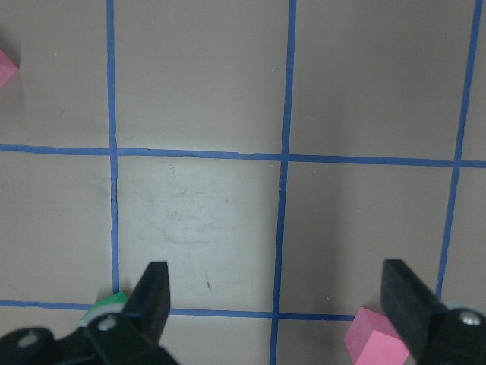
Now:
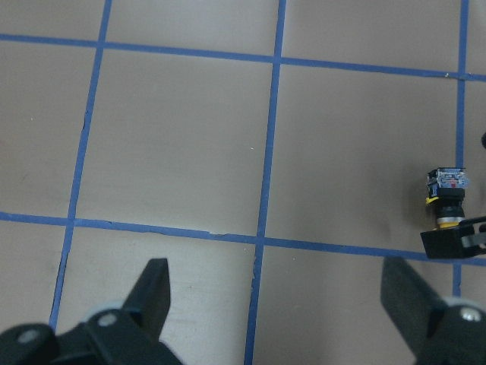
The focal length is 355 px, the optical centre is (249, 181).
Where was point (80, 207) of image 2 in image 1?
[120, 137]
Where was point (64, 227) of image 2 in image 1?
[108, 157]
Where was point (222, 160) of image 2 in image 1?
[245, 84]
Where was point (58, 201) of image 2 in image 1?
[98, 134]
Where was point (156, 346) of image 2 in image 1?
on the gripper
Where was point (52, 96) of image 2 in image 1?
[71, 29]
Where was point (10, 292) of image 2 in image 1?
[72, 214]
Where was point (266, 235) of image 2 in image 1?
[290, 152]
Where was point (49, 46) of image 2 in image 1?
out of view
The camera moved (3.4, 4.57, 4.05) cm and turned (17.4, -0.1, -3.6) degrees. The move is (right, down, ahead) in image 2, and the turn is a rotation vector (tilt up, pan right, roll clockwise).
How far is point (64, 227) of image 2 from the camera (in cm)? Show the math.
In image 1: (108, 157)
Lens distortion: small
Corrected for the turn = (108, 157) rotated by (-17.4, 0.1, 3.6) degrees = (104, 257)
Parallax in x = 104 - 64 = 40 px
Pixels from centre = 104 - 249 = -145 px
Depth = (focal length * move right - pixels from centre * move ahead) / parallax = (355 * 3.4 - (-145) * 4.05) / 40 = (1207 - (-587.25)) / 40 = 1794.25 / 40 = 44.9 cm
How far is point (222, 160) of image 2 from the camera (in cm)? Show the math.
In image 1: (245, 84)
Lens distortion: small
Corrected for the turn = (245, 84) rotated by (-17.4, 0.1, 3.6) degrees = (248, 194)
Parallax in y = 194 - 160 = 34 px
Pixels from centre = 194 - 181 = 13 px
Depth = (focal length * move down - pixels from centre * move ahead) / parallax = (355 * 4.57 - 13 * 4.05) / 34 = (1622.35 - 52.65) / 34 = 1569.7 / 34 = 46.2 cm
